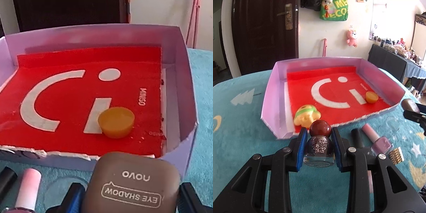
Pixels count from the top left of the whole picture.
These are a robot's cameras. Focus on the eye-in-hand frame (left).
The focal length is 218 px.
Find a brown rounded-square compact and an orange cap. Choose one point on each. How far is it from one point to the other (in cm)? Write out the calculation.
Brown rounded-square compact: pixel (132, 198), depth ≈ 10.3 cm
Orange cap: pixel (116, 122), depth ≈ 21.5 cm
Difference across the image ≈ 4.4 cm
Depth difference = 21.5 - 10.3 = 11.2 cm
Distance = √(difference across the image² + depth difference²) = √(4.4² + 11.2²) = 12.0 cm
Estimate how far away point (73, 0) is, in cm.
90.3
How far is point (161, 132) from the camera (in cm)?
22.5
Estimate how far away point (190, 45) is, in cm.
117.0
